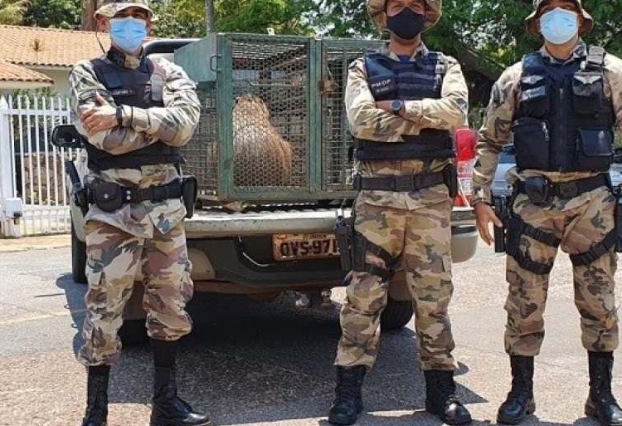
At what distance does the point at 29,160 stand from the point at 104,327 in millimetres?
9742

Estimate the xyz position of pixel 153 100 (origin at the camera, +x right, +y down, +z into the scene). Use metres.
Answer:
(-0.70, -0.49, 4.03)

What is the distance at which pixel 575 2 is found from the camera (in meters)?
4.11

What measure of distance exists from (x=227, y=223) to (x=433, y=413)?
1.38 meters

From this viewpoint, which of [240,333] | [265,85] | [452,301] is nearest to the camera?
[265,85]

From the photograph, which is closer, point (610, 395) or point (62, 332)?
point (610, 395)

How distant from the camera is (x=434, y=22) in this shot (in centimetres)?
436

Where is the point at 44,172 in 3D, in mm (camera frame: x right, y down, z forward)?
(-3992, -607, 13704)

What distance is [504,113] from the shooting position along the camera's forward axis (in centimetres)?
425

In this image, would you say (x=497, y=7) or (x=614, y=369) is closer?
(x=614, y=369)

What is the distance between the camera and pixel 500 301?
7.29 metres

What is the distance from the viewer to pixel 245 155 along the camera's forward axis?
4.90 m

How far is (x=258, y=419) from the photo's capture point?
417cm

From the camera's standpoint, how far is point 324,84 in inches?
193

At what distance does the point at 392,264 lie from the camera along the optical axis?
429 centimetres

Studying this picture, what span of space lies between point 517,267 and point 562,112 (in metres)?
0.74

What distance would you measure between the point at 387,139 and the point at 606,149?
0.99 meters

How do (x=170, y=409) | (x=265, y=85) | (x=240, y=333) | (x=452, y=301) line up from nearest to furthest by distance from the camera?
(x=170, y=409) → (x=265, y=85) → (x=240, y=333) → (x=452, y=301)

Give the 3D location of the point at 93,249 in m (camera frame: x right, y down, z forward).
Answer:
(-0.94, 0.16, 3.95)

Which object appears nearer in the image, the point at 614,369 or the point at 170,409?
the point at 170,409

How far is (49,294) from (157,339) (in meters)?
3.98

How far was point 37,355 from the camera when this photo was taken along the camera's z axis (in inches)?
219

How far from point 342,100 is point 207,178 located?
85 centimetres
